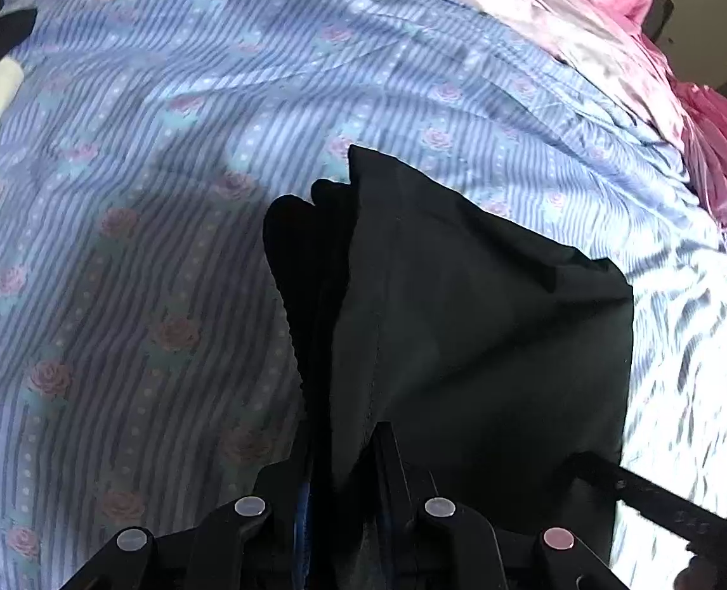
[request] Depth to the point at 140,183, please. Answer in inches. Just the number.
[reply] 7.1
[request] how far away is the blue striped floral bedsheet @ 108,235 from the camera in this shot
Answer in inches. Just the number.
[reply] 6.5
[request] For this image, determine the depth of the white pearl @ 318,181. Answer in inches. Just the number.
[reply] no white pearl in view
